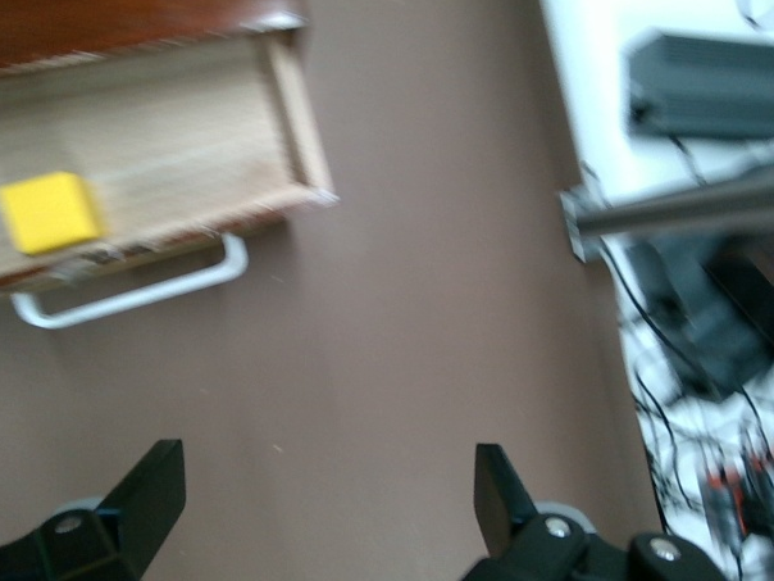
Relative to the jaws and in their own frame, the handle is 6.9 in left, 0.6 in up and 9.5 in forward.
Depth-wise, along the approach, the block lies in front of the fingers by 7.8 in.
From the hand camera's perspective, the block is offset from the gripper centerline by 3.3 in up.
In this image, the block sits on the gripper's left.
